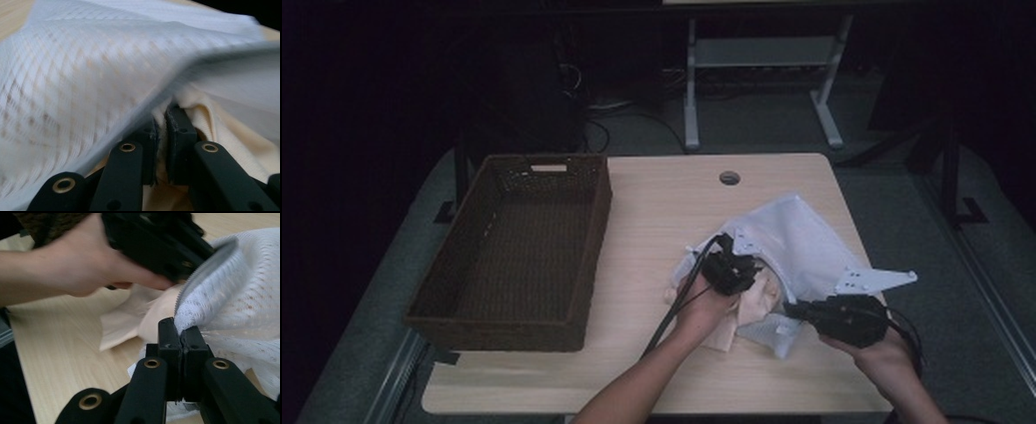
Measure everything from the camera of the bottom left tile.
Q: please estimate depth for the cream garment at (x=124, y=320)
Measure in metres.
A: 0.244 metres.
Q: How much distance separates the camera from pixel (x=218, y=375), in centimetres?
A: 6.1 centimetres.
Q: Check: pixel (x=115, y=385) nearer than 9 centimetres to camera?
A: No.
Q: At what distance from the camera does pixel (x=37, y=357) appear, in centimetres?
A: 24.9 centimetres.
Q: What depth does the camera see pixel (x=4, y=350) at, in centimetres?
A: 37.2 centimetres.
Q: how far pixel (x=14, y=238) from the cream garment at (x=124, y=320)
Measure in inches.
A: 18.0 inches.
